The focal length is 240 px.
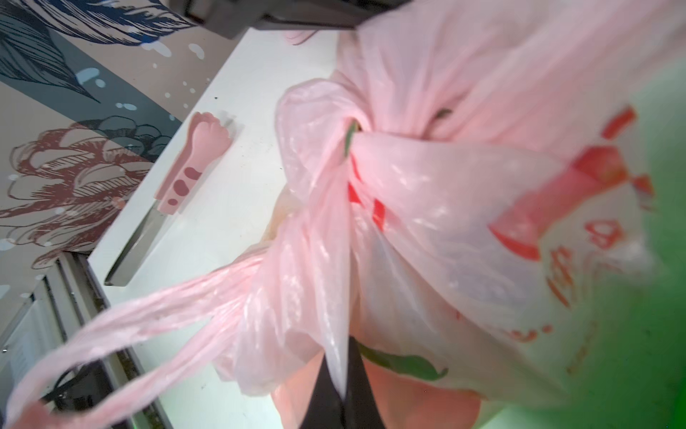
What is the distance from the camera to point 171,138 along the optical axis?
448 millimetres

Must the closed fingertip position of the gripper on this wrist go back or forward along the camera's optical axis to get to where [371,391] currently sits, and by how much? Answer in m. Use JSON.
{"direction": "back", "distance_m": 0.027}

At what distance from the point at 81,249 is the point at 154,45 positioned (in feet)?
1.124

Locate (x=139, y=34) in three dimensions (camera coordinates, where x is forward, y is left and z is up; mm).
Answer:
(364, 309, 250)

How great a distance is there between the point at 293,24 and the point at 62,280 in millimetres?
524

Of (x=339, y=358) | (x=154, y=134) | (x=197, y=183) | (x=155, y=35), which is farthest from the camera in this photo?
(x=154, y=134)

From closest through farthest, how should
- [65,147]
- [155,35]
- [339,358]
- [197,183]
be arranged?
[339,358]
[197,183]
[65,147]
[155,35]

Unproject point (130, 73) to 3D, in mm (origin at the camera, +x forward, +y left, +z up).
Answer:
(374, 329, 201)

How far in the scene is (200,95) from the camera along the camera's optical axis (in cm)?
45.9

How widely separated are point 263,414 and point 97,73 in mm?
473

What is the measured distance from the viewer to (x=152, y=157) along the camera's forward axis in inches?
17.23

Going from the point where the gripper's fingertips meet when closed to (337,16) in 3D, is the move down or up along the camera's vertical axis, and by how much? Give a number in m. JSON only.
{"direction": "up", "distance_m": 0.112}

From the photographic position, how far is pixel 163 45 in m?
0.390

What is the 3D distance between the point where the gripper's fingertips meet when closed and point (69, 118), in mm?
493

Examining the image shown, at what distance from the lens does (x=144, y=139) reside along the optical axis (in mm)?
418

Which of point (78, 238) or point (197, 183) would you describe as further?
point (78, 238)

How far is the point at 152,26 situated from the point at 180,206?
280 mm

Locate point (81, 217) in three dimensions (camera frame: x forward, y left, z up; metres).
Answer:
(0.394, 0.428, -0.010)

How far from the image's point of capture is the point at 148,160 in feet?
1.426

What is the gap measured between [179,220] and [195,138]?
103 millimetres

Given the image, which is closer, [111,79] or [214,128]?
[214,128]

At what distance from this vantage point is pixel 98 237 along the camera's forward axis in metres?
0.421

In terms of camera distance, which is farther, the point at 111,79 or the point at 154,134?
the point at 154,134

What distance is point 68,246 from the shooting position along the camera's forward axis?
395mm

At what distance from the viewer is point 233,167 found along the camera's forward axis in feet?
1.020

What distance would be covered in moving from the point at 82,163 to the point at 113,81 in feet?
0.415

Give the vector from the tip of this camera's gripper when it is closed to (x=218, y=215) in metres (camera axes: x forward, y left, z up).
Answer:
(0.200, 0.150, 0.045)
